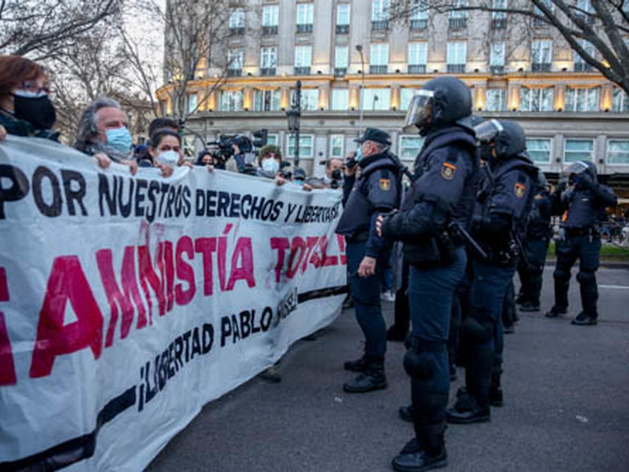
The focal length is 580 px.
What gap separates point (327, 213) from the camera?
607cm

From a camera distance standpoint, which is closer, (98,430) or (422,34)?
(98,430)

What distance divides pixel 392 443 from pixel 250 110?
4447 centimetres

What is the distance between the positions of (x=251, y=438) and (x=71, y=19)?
653 inches

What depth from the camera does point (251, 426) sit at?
3.68 metres

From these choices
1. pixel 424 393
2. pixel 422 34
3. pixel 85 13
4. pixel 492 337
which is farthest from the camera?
pixel 422 34

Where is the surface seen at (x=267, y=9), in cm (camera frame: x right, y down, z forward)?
(-387, -1860, 4726)

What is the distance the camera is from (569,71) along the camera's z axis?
41.6 m

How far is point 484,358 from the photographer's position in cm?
386

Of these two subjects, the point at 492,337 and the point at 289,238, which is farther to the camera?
the point at 289,238

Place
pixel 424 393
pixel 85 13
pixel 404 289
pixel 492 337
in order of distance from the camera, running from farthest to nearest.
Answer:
pixel 85 13 → pixel 404 289 → pixel 492 337 → pixel 424 393

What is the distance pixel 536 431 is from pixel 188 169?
2812 millimetres

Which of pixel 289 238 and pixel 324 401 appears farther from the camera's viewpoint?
pixel 289 238

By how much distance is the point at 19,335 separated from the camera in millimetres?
2149

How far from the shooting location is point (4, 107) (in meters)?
2.67

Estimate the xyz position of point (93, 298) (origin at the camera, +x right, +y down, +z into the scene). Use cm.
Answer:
(-98, 27, 254)

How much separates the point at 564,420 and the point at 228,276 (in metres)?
2.54

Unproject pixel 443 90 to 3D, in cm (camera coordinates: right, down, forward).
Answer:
(72, -81, 322)

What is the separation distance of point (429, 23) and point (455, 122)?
1741 inches

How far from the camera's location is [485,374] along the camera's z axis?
12.7 ft

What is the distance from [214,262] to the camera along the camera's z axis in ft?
12.9

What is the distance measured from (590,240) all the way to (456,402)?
14.1 feet

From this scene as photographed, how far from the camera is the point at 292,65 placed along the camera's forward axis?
152 feet
